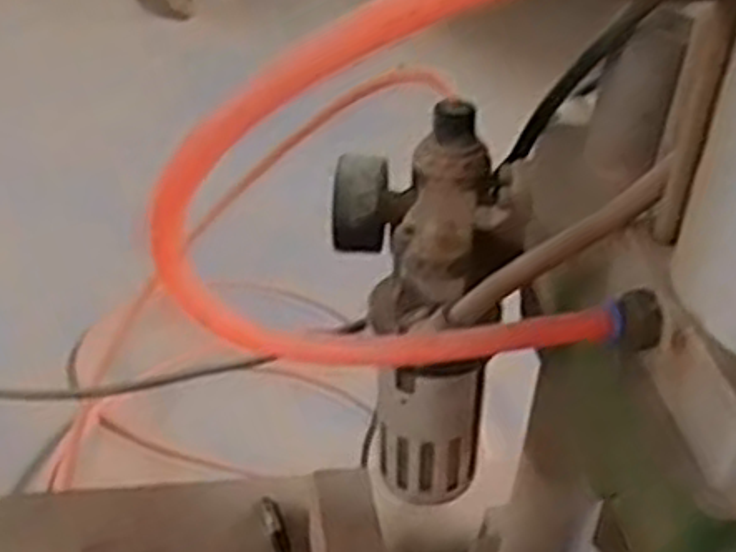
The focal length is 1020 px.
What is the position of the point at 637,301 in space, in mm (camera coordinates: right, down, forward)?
(94, 9, 351)

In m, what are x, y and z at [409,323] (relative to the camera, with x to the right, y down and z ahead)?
(0.018, 0.020, 0.439)

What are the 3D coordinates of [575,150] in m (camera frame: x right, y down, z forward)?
(0.101, -0.061, 0.494)

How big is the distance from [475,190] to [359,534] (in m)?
0.280

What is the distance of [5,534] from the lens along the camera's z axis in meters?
0.758

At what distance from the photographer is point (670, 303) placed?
34.7 centimetres

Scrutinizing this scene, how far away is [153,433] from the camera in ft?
4.625

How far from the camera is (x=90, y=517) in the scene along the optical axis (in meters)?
0.762

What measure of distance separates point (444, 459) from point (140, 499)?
0.354m

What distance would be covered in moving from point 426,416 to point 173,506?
356 millimetres

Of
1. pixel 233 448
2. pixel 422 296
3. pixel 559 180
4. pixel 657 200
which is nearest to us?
pixel 657 200

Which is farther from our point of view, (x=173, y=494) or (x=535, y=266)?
(x=173, y=494)

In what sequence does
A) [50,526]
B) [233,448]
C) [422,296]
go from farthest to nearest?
[233,448]
[50,526]
[422,296]

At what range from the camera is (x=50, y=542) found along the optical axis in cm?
75.2

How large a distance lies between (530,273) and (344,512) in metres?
0.348

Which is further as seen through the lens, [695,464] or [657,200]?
[657,200]

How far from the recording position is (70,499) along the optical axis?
0.766 m

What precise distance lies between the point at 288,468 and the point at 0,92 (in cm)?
117.3

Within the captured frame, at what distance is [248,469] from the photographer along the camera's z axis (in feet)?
4.716

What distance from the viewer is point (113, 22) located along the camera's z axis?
2.471 metres

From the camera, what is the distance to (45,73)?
7.401 ft

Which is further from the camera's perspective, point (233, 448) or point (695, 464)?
point (233, 448)

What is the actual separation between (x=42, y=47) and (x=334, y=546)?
6.578ft
